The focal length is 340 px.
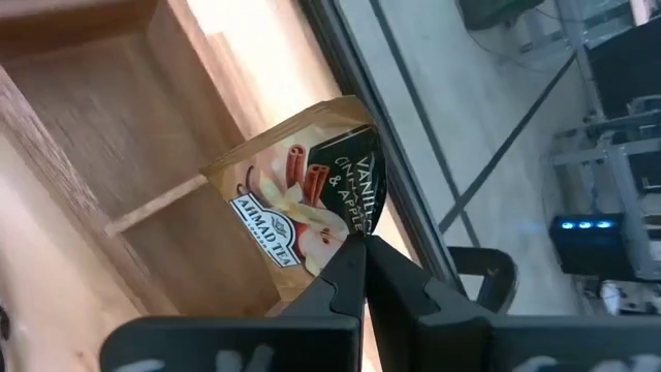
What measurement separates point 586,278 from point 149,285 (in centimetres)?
380.0

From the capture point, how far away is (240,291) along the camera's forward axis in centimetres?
19.1

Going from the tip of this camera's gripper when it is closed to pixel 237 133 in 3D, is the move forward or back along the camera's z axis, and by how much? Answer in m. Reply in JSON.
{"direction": "forward", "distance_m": 0.048}

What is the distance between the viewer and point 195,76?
0.154 m

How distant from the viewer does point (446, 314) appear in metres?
0.058

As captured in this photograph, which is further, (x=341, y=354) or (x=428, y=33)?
(x=428, y=33)

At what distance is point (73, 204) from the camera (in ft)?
0.372

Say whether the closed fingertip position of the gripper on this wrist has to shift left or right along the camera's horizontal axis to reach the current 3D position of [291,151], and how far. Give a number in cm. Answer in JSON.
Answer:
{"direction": "left", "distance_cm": 2.4}

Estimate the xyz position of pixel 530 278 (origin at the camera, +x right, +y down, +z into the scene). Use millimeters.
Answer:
(1506, 694, 2532)

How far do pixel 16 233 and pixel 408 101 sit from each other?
1.796 metres

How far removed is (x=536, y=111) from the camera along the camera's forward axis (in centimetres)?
299.6

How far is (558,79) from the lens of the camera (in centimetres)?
351.3

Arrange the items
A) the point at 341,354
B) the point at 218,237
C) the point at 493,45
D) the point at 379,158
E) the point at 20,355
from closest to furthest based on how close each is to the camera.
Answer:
the point at 341,354 → the point at 379,158 → the point at 20,355 → the point at 218,237 → the point at 493,45

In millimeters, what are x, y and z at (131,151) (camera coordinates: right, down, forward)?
(-97, -17, 162)

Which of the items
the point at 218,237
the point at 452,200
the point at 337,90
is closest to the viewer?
the point at 218,237

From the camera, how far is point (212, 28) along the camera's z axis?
20.3cm

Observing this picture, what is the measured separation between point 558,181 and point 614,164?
21.34 inches

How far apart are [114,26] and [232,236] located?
0.116 meters

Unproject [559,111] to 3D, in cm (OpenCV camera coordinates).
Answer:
(229.6, -76.6, 336.4)

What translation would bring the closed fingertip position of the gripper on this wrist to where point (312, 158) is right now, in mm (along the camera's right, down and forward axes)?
(-17, -28, 1)

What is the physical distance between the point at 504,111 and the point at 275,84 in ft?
9.017

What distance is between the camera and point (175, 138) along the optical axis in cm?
17.4

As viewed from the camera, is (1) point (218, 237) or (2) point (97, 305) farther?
(1) point (218, 237)

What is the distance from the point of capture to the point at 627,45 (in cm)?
345.6

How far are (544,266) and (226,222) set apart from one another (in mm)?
3177

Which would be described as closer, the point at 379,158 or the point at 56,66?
the point at 379,158

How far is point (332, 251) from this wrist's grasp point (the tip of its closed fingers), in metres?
0.015
